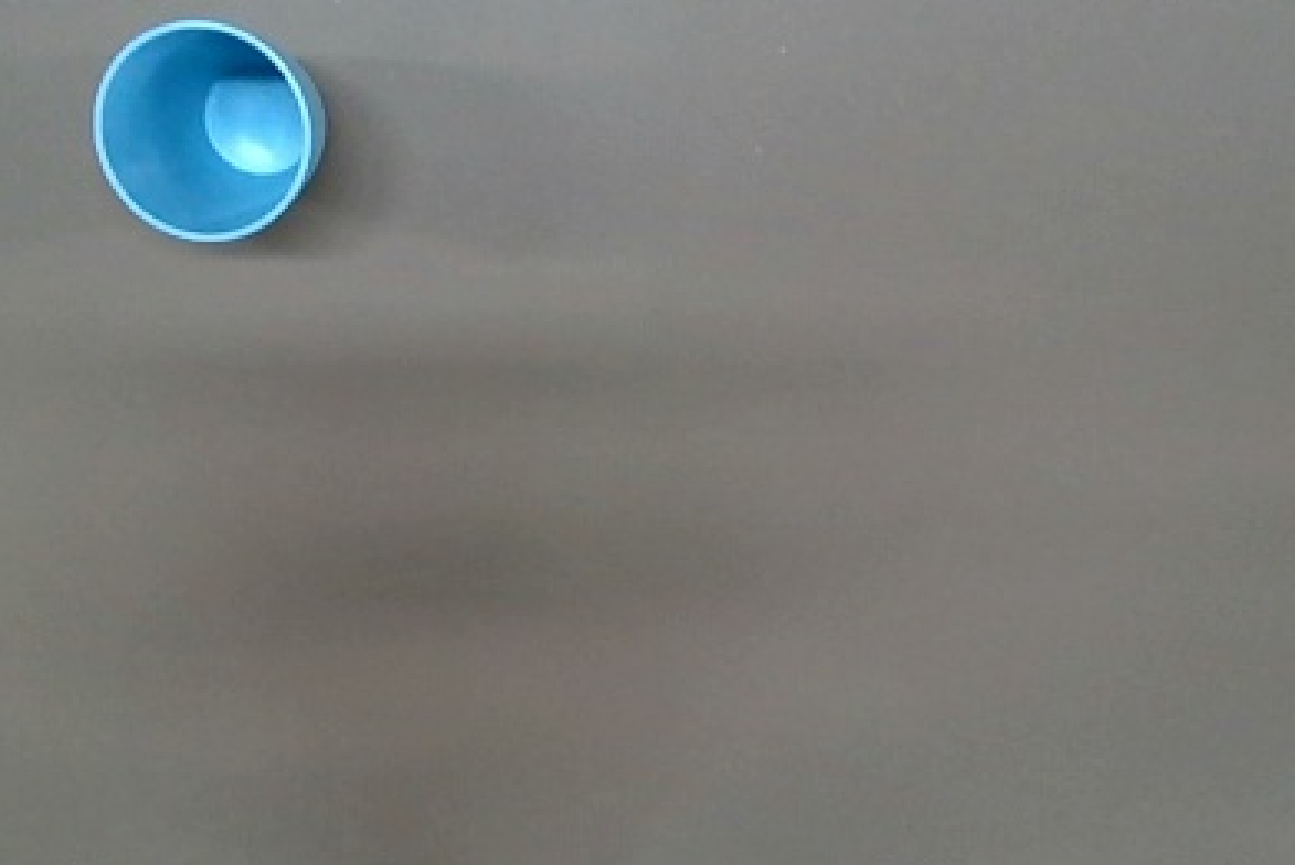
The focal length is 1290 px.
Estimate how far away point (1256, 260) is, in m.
0.604
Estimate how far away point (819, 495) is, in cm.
62.9
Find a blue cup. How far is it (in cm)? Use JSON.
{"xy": [207, 120], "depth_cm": 55.5}
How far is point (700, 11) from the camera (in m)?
0.558
